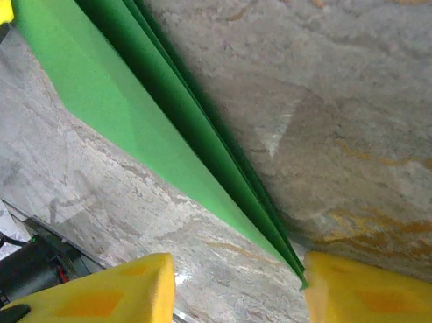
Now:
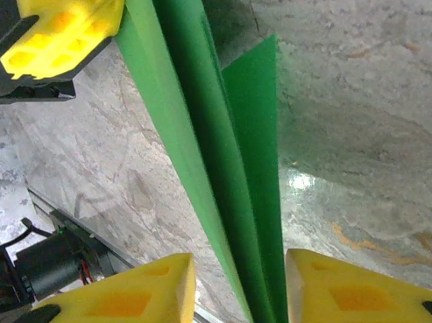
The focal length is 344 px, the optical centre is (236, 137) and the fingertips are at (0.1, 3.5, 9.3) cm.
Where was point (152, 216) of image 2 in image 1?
[104, 216]
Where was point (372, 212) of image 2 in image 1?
[286, 191]
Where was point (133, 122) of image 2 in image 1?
[64, 120]
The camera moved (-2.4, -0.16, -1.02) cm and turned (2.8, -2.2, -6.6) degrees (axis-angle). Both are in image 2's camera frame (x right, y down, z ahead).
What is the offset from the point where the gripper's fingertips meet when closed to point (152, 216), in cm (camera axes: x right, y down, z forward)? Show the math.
Match in image 1: (104, 216)
Lens distortion: small
Corrected for the turn = (104, 216) rotated by (-2.8, 2.2, 6.6) degrees = (108, 218)
Shift in x = 108 - 152 = -44 px
Pixels from centre = 108 - 236 = -128 px
Depth = (focal length * move right - pixels from centre * move ahead) / shift = (344 * (-2.4) - (-128) * (-1.02)) / (-44) = (-825.6 - 130.56) / (-44) = -956.16 / (-44) = 21.7 cm
Right of the camera = (x - centre x) * depth / focal length = (152 - 236) * 21.7 / 344 = -5.3 cm
Down from the camera = (y - centre y) * depth / focal length = (216 - 137) * 21.7 / 344 = 5.0 cm
Offset = (right, down, depth) - fingertips = (-5.3, 5.0, 21.7) - (0.1, 3.5, 9.3) = (-5.4, 1.5, 12.4) cm
Between the fingers? no
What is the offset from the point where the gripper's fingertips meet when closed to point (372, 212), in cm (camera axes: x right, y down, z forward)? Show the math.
Match in image 1: (286, 191)
Lens distortion: small
Corrected for the turn = (286, 191) rotated by (-2.8, 2.2, 6.6) degrees = (292, 215)
Shift in x = 292 - 372 = -80 px
Pixels from centre = 292 - 236 = 56 px
Depth = (focal length * move right - pixels from centre * move ahead) / shift = (344 * (-2.4) - 56 * (-1.02)) / (-80) = (-825.6 - (-57.12)) / (-80) = -768.48 / (-80) = 9.6 cm
Right of the camera = (x - centre x) * depth / focal length = (372 - 236) * 9.6 / 344 = 3.8 cm
Down from the camera = (y - centre y) * depth / focal length = (212 - 137) * 9.6 / 344 = 2.1 cm
Offset = (right, down, depth) - fingertips = (3.8, 2.1, 9.6) - (0.1, 3.5, 9.3) = (3.7, -1.4, 0.3) cm
Between the fingers? maybe
